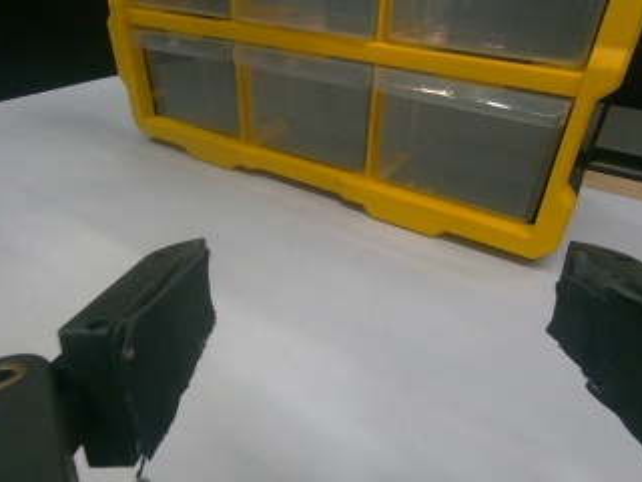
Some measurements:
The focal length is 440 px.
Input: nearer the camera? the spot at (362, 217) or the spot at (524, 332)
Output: the spot at (524, 332)
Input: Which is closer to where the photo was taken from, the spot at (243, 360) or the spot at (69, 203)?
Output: the spot at (243, 360)
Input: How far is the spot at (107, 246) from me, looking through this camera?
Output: 11.5 inches
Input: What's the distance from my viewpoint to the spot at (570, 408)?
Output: 7.6 inches
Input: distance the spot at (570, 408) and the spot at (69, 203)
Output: 13.9 inches
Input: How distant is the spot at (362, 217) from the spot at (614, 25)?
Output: 7.4 inches
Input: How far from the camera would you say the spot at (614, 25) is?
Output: 7.9 inches
